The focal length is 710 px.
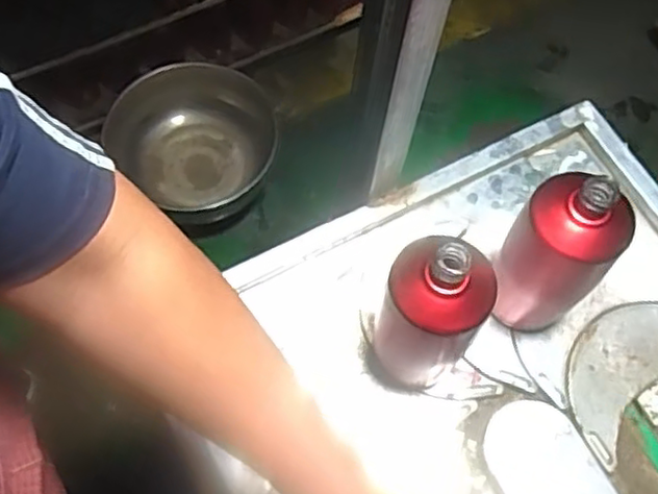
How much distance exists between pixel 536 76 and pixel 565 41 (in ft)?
0.44

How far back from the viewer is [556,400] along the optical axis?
661mm

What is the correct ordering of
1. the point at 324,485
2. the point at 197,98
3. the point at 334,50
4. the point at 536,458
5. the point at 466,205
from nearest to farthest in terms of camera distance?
the point at 324,485
the point at 536,458
the point at 466,205
the point at 197,98
the point at 334,50

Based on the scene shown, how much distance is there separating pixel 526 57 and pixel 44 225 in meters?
1.60

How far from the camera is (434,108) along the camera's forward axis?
165.1 cm

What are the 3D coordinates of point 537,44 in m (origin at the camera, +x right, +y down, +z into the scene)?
(0.510, -0.496, 1.753)

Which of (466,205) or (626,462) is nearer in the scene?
(626,462)

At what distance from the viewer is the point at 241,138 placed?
1.44 m

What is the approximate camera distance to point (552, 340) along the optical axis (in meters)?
0.69

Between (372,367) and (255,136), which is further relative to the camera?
(255,136)

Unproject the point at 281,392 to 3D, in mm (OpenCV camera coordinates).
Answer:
(-27, 82, 400)

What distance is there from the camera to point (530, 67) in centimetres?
173.8

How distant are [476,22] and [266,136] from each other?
0.64m

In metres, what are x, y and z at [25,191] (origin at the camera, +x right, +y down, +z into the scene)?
(-0.136, -0.025, 0.312)

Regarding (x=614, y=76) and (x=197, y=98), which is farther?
(x=614, y=76)

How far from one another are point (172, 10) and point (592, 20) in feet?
3.49

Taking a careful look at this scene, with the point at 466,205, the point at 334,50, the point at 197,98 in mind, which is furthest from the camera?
the point at 334,50

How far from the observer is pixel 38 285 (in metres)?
0.35

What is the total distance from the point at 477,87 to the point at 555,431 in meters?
1.20

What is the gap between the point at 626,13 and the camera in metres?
1.79

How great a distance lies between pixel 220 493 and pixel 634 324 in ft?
1.39

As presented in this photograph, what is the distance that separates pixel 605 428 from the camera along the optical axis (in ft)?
2.15

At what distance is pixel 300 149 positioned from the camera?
1.54m
